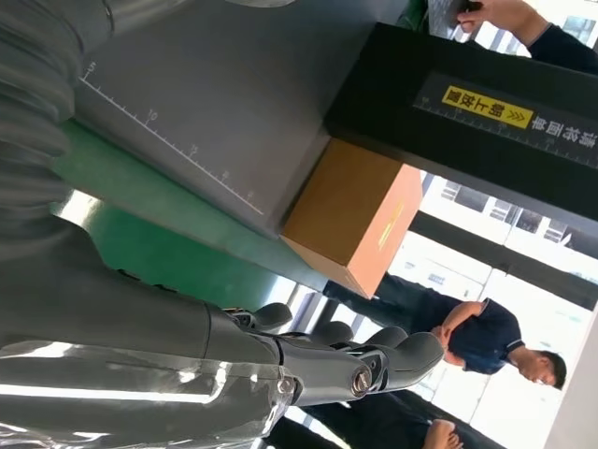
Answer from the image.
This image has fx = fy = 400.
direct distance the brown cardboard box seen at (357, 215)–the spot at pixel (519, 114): 8.2 inches
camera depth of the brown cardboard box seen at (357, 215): 19.3 inches
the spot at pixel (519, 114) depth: 15.5 inches
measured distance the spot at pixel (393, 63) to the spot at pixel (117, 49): 12.3 inches
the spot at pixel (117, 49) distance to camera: 9.5 inches
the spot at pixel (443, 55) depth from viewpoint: 17.2 inches
